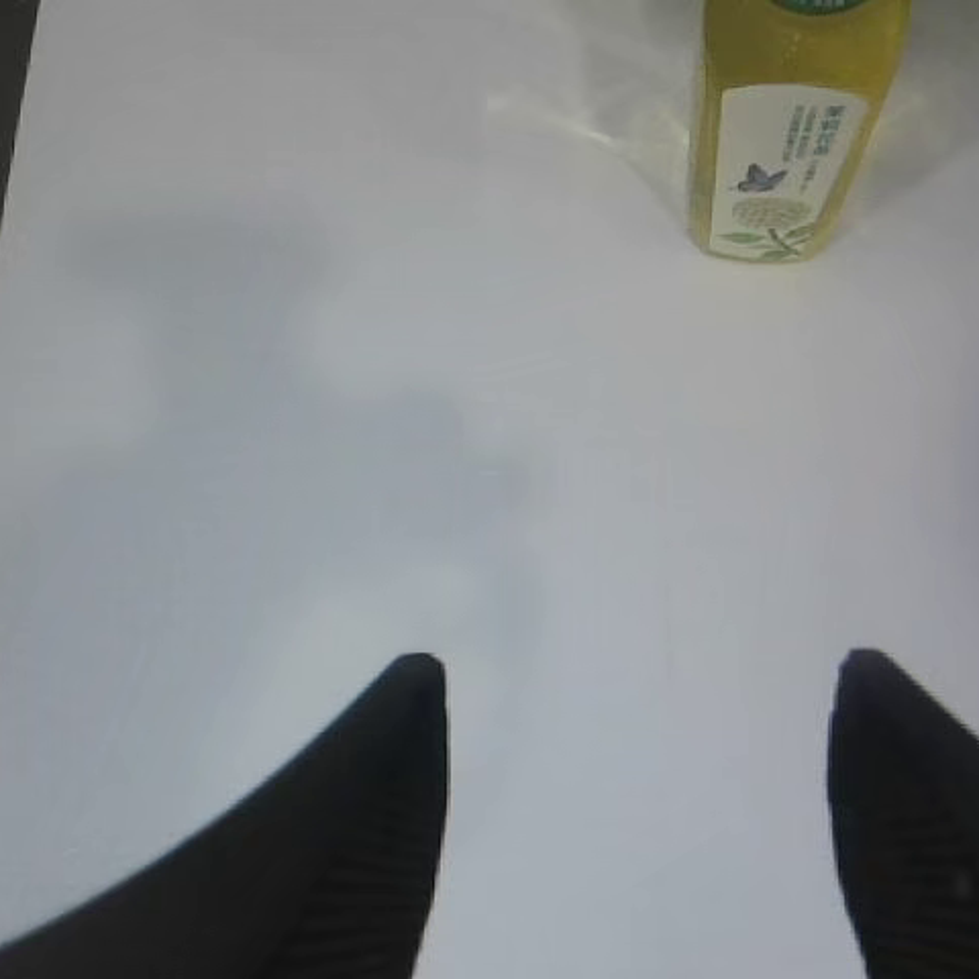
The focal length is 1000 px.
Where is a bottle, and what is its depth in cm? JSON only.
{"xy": [796, 72], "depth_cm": 29.1}
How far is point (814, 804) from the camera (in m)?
0.370
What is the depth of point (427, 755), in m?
0.107
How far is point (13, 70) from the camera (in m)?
0.447
